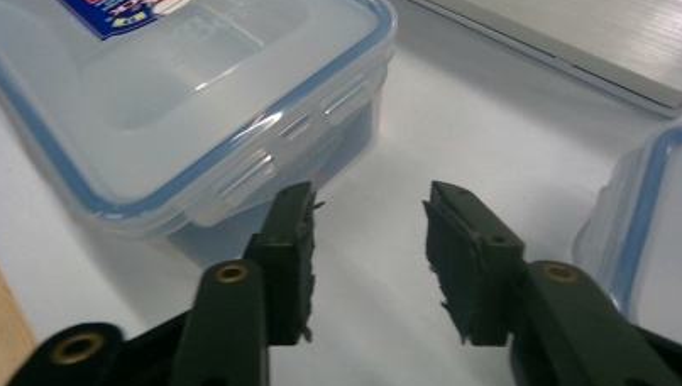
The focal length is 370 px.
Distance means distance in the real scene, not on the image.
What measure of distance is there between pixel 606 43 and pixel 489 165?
0.095 meters

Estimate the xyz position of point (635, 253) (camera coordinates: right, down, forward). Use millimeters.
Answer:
(82, 17, 103)

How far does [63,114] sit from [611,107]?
243mm

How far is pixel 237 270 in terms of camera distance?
0.237 feet

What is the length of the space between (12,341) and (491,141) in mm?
234

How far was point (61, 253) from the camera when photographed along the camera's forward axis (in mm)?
170

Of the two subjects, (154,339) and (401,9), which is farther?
(401,9)

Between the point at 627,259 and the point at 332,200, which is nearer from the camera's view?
the point at 627,259

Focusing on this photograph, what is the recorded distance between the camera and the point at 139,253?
0.551ft

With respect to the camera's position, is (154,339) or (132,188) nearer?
(154,339)

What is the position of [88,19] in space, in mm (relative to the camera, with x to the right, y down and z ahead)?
(-98, -68, 141)

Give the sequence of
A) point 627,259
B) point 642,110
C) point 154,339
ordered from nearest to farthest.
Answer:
point 154,339
point 627,259
point 642,110

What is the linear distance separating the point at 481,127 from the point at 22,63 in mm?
197

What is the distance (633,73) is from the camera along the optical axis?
0.181 m

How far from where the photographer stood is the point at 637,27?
0.646 ft

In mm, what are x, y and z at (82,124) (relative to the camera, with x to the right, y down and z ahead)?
(-83, -22, 116)

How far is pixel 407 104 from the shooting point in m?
0.201

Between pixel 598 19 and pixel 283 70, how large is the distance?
18.9 centimetres

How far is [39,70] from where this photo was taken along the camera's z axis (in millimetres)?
129

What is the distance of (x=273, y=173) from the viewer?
0.104m

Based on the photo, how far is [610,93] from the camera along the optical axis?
0.635ft

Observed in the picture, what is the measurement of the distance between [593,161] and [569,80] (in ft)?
0.176

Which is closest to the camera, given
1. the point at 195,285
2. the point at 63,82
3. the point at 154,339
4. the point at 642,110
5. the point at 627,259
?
the point at 154,339
